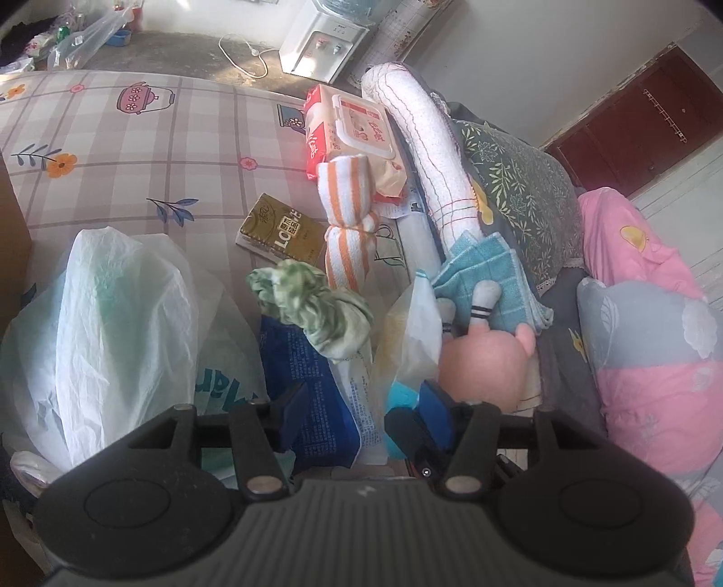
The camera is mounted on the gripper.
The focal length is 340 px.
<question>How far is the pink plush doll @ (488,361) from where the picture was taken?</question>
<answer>0.268 metres</answer>
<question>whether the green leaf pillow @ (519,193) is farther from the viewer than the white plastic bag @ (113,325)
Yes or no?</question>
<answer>yes</answer>
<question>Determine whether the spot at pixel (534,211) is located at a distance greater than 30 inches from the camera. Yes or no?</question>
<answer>no</answer>
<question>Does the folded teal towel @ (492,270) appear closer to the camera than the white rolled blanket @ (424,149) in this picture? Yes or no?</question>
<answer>yes</answer>
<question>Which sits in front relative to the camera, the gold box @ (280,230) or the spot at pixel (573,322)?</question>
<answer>the gold box @ (280,230)</answer>
